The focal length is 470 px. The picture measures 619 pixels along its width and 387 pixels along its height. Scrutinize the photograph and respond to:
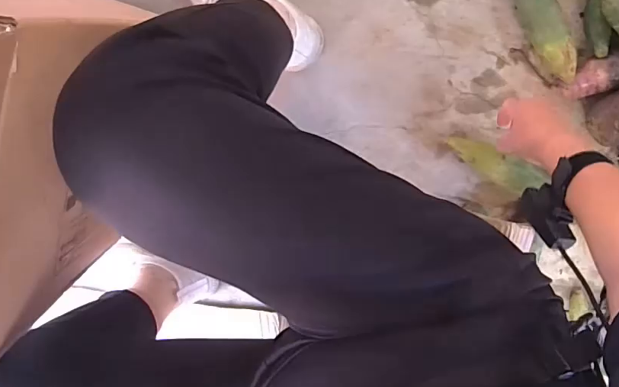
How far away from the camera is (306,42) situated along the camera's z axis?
0.59 m

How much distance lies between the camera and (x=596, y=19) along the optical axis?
1.747 feet

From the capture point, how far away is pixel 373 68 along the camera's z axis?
0.64 m

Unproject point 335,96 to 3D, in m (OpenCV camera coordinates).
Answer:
(0.035, -0.136, 0.656)

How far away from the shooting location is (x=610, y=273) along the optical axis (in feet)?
0.99

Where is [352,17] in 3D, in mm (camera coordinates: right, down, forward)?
(56, -246, 624)

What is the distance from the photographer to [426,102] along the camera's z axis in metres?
0.64

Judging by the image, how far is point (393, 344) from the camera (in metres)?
0.32

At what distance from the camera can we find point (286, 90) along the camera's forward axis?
0.64 meters

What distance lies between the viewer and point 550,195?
1.313 feet

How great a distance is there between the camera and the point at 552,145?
16.26 inches
